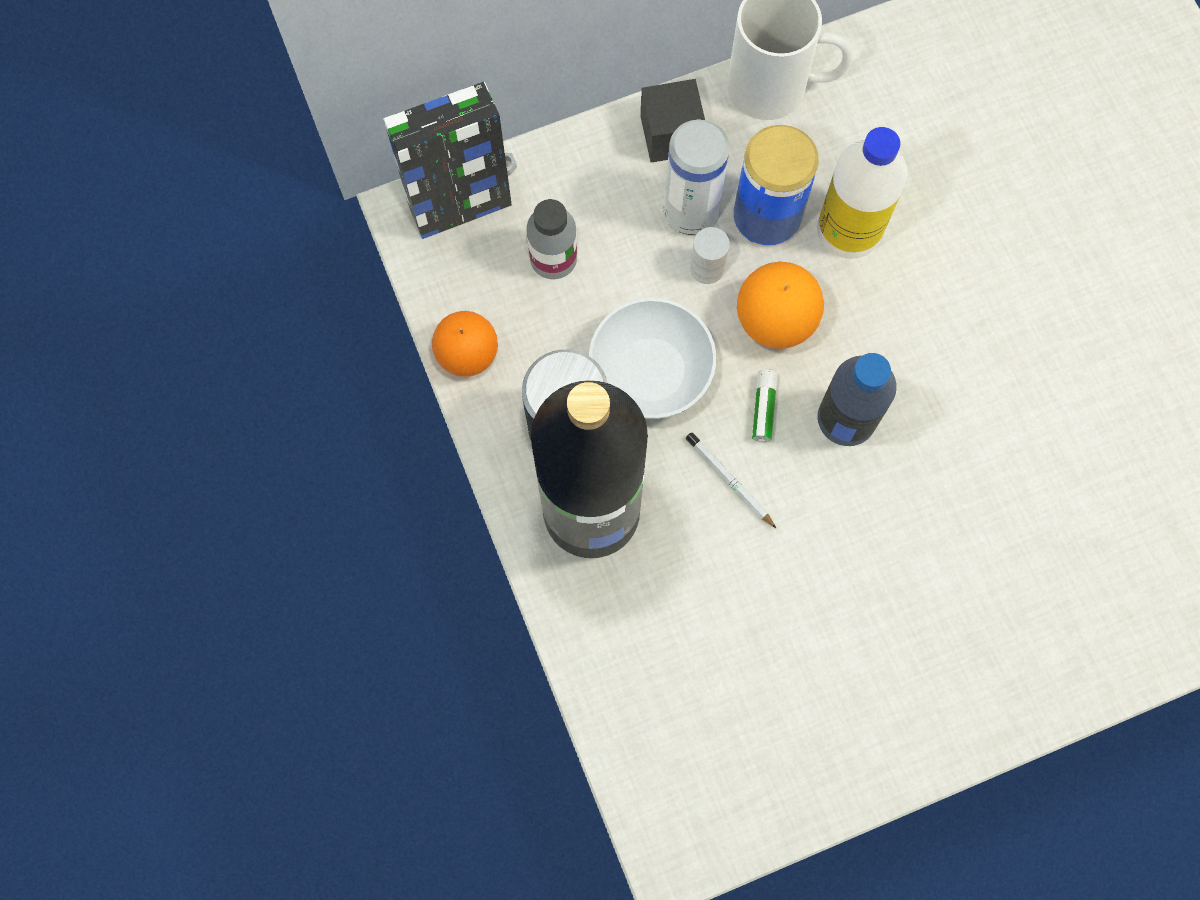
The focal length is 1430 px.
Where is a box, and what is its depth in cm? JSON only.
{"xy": [451, 159], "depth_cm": 125.3}
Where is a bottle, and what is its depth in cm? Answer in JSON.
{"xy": [857, 399], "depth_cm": 121.4}
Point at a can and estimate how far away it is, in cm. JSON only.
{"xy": [695, 176], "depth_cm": 125.3}
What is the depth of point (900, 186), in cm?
125.2
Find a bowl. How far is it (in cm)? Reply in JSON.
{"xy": [656, 355], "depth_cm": 133.3}
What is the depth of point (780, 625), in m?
1.265
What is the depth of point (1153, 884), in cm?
181.3
